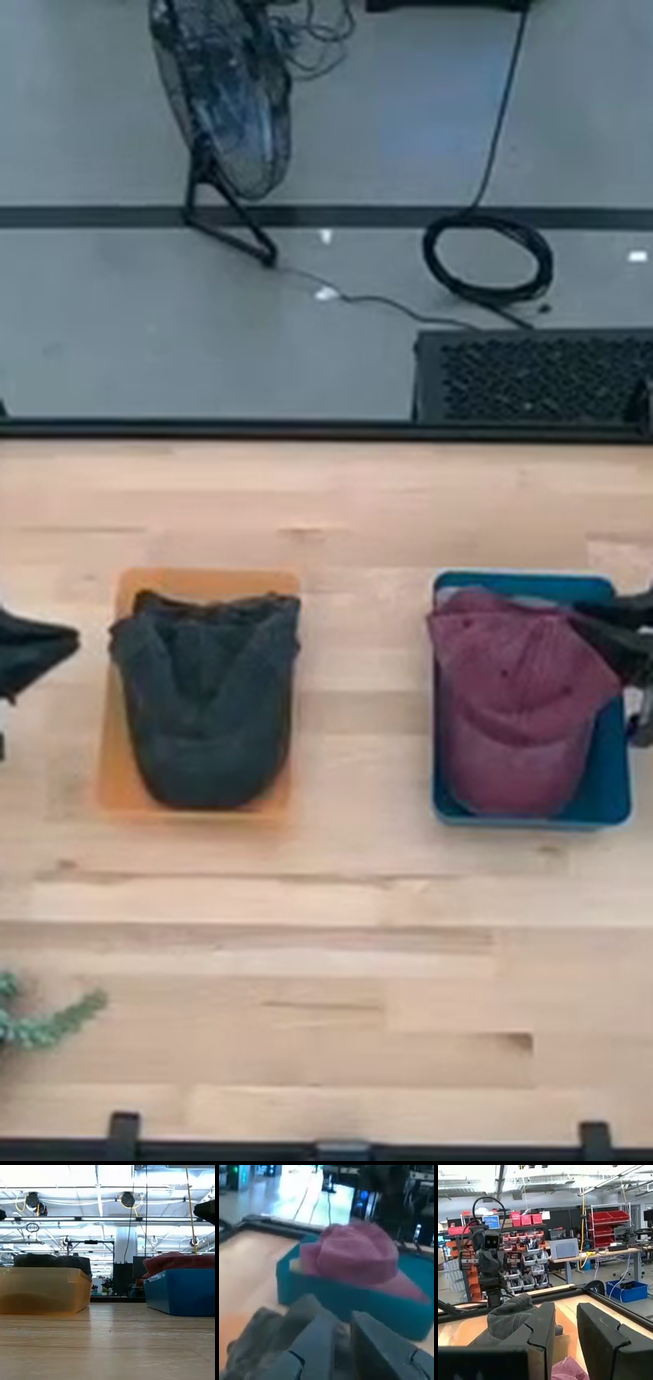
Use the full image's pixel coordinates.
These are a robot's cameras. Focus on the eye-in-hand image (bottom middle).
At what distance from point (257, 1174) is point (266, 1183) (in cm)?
20.8

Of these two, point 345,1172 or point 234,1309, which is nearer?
point 234,1309

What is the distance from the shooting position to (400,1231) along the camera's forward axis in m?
0.74

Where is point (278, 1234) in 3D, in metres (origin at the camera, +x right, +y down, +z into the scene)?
(-0.126, -0.100, 0.796)

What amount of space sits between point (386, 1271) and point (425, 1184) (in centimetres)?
18.2

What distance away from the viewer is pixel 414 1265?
593 millimetres

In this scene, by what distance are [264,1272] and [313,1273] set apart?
0.17 metres

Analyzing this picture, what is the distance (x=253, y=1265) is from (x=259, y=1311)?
1.009 feet

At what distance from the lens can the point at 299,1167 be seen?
15.733ft

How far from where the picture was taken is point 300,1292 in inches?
18.39

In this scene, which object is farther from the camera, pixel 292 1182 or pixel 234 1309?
pixel 292 1182

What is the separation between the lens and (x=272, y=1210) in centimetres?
395.9

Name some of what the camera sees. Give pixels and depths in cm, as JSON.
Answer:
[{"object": "grey hat", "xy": [266, 1339], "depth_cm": 29.8}]

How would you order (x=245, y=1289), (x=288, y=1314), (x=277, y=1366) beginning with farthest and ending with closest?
(x=245, y=1289) > (x=288, y=1314) > (x=277, y=1366)

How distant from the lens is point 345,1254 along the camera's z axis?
43.5cm

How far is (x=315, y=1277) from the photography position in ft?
1.47

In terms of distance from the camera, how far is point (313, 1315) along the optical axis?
0.897 feet

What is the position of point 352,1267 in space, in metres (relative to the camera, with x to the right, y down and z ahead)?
(0.036, -0.007, 0.439)
